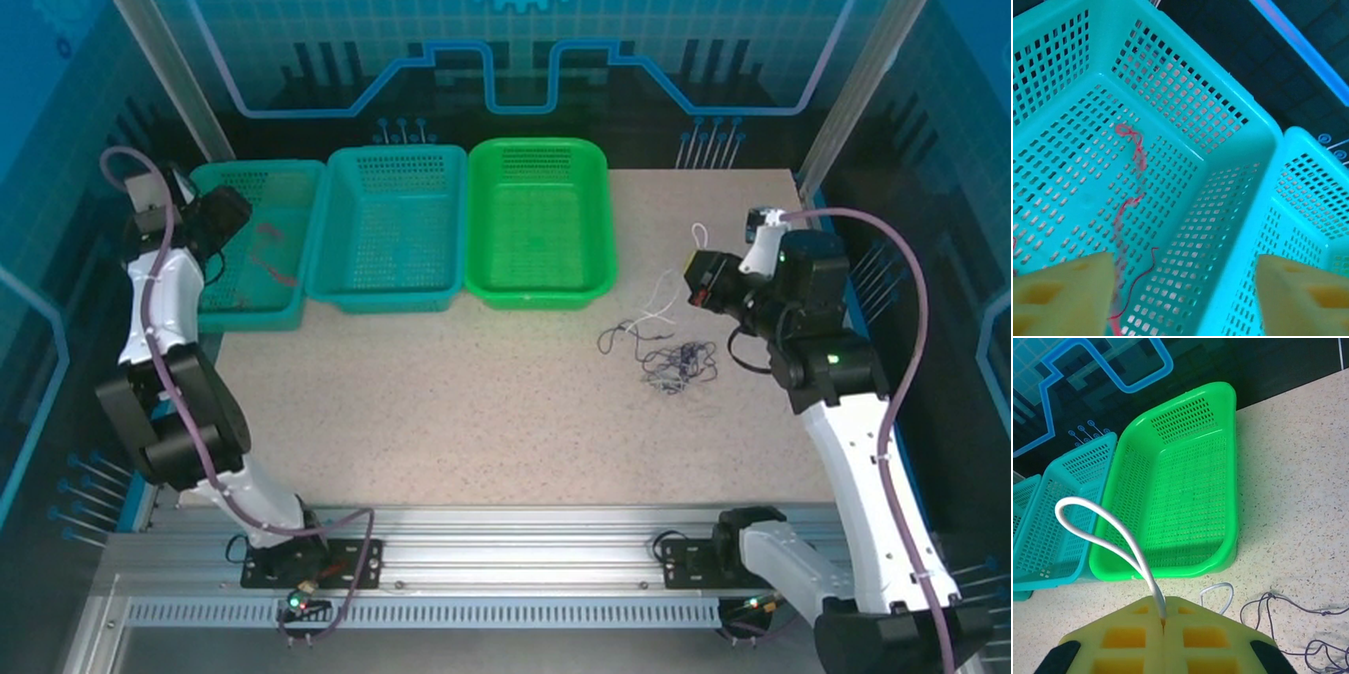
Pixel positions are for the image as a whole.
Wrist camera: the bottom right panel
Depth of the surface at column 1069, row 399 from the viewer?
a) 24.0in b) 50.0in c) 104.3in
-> a
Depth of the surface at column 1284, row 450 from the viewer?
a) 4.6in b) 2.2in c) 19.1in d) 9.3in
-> c
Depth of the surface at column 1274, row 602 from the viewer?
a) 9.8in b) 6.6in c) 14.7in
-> c
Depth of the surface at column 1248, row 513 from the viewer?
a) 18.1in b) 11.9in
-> a
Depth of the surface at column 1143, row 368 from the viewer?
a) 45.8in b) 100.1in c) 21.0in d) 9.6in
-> c
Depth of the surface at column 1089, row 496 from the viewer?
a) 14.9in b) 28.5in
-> b
